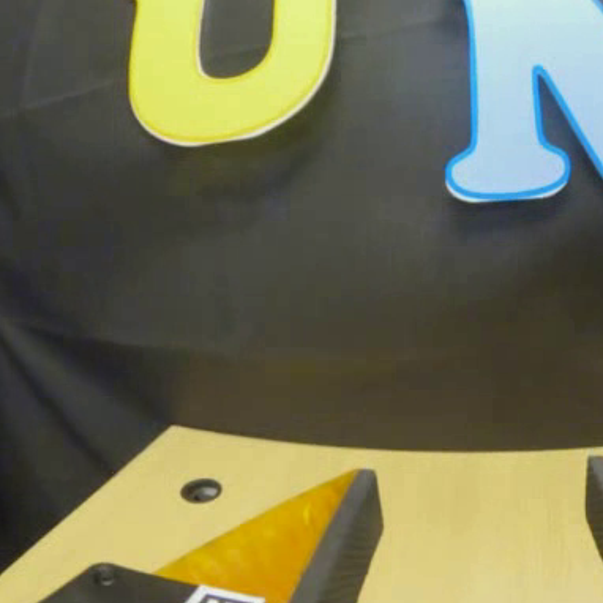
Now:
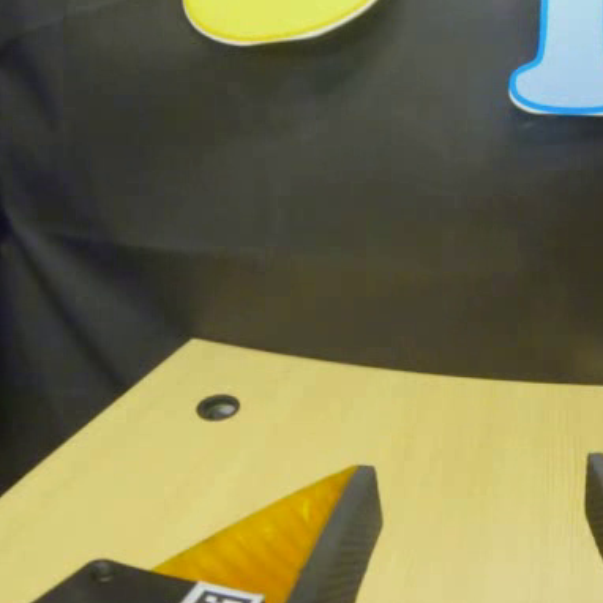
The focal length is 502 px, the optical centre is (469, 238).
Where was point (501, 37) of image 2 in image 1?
[437, 121]
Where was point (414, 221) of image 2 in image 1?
[369, 309]
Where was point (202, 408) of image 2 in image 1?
[187, 491]
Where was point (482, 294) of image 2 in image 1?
[443, 373]
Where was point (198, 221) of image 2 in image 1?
[164, 314]
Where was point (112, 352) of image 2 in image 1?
[96, 439]
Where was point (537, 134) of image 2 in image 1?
[479, 219]
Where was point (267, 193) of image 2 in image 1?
[227, 287]
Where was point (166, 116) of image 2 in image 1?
[124, 212]
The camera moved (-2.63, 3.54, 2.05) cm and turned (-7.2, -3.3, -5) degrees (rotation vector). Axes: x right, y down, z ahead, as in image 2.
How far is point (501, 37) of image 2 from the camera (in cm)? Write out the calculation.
Same point in image 1: (437, 121)
Lens distortion: too large to triangulate
Depth by eye ≈ 51.9 cm
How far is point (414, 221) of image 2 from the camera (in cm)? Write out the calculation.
Same point in image 1: (369, 309)
Lens distortion: too large to triangulate
Depth by eye ≈ 61.1 cm
